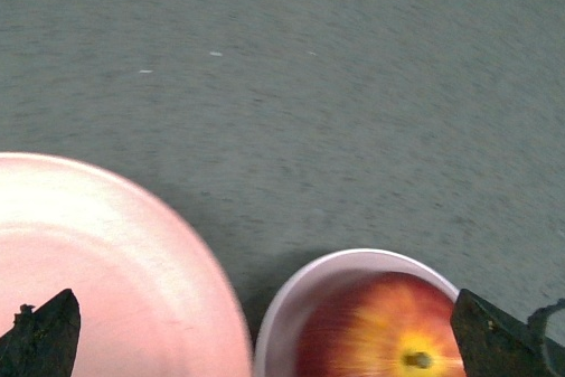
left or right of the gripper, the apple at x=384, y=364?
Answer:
Right, I think.
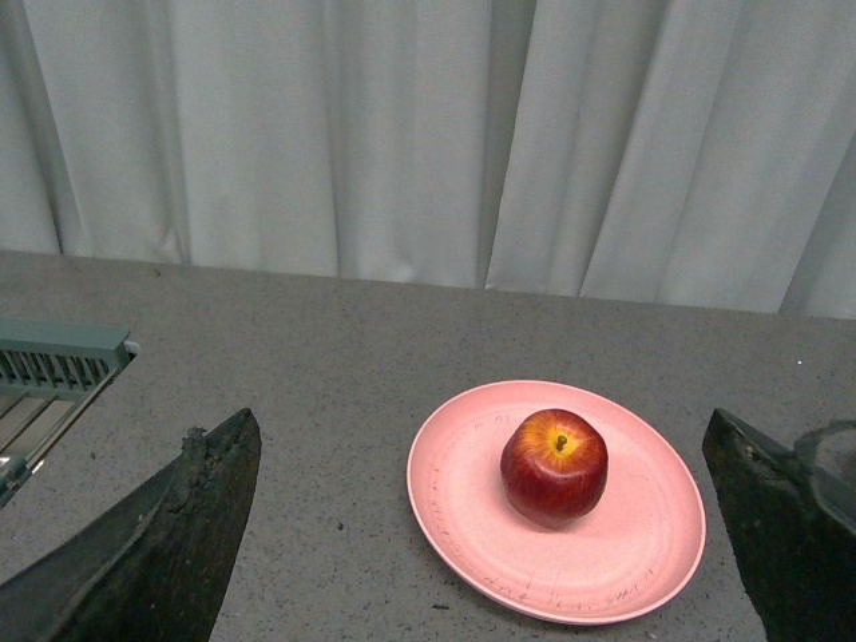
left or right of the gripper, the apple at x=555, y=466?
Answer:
Right, I think.
